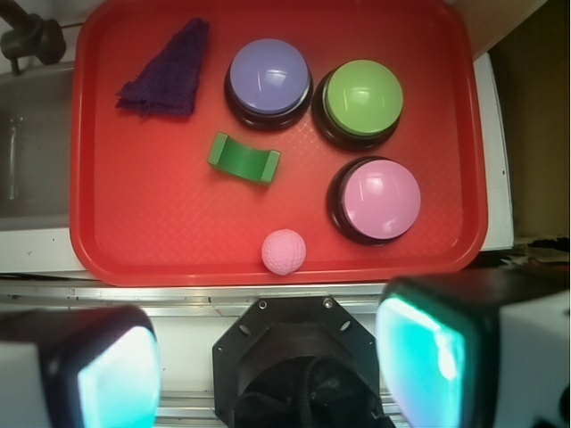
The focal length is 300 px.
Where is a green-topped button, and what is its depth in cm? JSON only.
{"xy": [362, 99], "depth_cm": 27.9}
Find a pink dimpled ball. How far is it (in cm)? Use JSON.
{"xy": [283, 252], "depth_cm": 27.7}
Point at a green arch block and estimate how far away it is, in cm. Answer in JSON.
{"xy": [242, 159], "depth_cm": 29.1}
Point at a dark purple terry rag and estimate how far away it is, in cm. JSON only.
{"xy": [166, 72], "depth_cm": 29.1}
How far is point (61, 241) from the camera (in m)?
0.308
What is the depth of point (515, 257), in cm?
32.4
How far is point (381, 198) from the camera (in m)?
0.274
